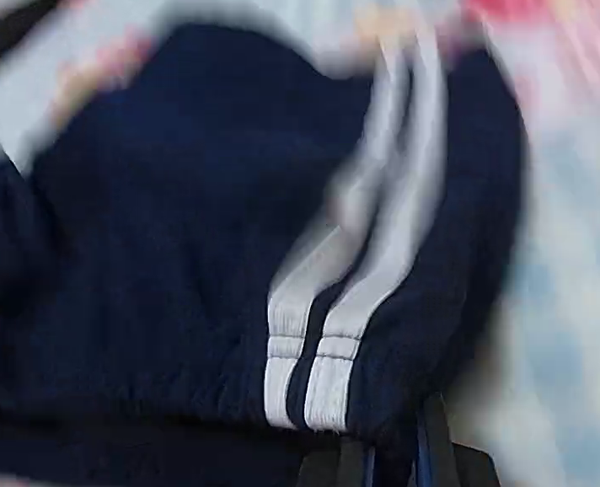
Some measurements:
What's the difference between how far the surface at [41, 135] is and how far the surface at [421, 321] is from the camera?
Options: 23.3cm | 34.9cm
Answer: 23.3cm
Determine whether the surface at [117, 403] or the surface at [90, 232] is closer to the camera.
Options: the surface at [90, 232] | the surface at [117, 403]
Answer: the surface at [117, 403]
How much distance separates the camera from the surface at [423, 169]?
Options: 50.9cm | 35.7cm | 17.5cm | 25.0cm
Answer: 17.5cm
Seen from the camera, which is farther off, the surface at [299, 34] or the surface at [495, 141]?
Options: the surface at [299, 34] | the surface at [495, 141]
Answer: the surface at [299, 34]
